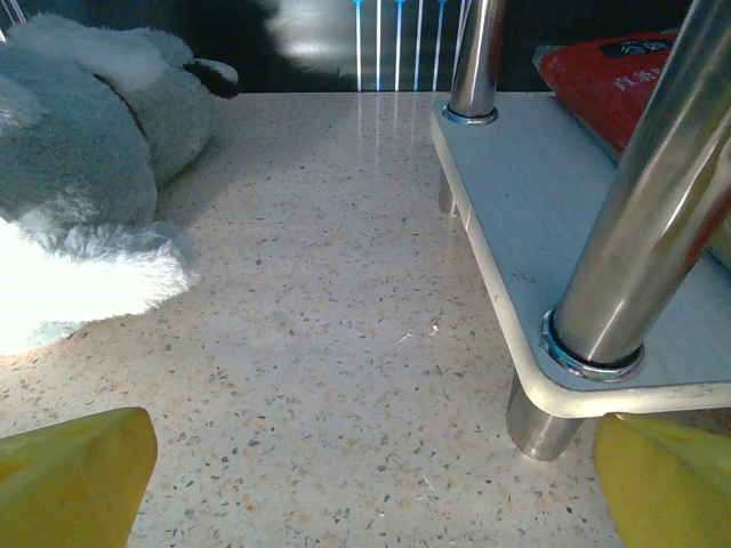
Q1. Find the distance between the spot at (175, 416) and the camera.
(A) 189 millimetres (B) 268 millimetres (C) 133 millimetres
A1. A

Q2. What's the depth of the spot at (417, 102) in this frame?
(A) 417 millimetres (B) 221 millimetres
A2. A

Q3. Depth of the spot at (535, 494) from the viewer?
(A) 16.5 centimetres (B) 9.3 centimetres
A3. A

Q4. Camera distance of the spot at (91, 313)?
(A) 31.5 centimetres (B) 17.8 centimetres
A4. B

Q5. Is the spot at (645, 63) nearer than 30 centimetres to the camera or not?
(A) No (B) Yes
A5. B

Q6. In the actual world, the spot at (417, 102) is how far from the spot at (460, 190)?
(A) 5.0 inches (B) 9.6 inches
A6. B

